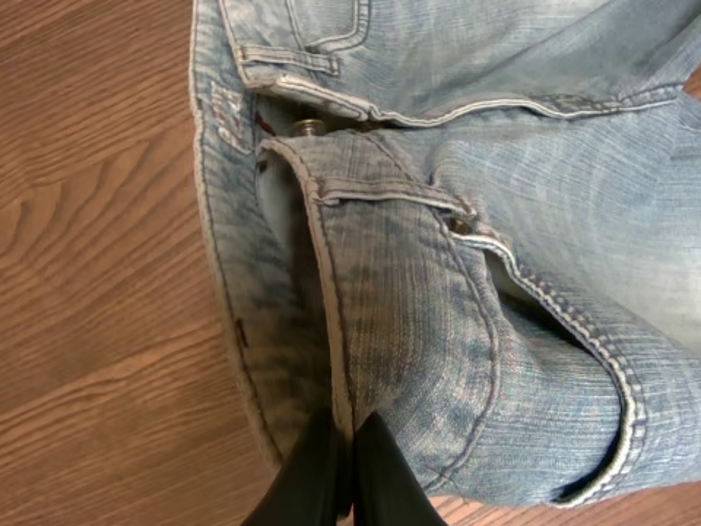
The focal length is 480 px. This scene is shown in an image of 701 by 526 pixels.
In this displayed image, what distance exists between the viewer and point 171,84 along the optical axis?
0.300 meters

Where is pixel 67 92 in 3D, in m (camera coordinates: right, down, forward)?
(-0.180, -0.108, 0.300)

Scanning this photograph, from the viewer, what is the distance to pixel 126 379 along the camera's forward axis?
12.78 inches

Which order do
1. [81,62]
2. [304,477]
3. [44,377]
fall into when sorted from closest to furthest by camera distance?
1. [304,477]
2. [81,62]
3. [44,377]

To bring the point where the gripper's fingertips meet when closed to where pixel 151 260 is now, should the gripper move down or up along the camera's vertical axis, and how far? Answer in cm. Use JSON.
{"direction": "up", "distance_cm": 3.5}

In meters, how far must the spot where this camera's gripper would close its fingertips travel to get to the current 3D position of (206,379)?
0.255

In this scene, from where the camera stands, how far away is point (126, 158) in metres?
0.306

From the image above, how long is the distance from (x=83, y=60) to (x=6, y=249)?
0.134 meters

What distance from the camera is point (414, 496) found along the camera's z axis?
0.199 ft

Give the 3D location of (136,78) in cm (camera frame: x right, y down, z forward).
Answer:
(-13.6, -11.7, 30.0)

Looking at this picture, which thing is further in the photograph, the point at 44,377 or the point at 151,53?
the point at 44,377

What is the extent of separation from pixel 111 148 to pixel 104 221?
1.88 inches

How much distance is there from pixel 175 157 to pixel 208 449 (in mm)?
202

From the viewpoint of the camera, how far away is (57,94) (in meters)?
0.300

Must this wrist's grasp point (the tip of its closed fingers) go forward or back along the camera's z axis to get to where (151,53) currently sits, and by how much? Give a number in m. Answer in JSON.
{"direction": "forward", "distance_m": 0.203}

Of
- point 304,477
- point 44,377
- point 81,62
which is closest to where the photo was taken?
point 304,477

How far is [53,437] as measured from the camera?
32.9cm

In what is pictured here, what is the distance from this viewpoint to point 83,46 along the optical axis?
0.972 feet

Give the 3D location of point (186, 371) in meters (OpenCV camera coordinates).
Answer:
(-0.113, 0.075, 0.325)

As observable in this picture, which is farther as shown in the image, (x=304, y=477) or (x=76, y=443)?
(x=76, y=443)

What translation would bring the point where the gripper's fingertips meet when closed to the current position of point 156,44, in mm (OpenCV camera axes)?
(-121, -172, 202)

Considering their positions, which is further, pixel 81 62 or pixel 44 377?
pixel 44 377

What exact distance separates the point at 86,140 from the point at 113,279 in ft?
0.300

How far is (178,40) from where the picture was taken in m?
0.297

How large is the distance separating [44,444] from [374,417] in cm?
34.2

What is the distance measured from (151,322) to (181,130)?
12.9cm

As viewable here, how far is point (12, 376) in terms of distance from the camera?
32.3 centimetres
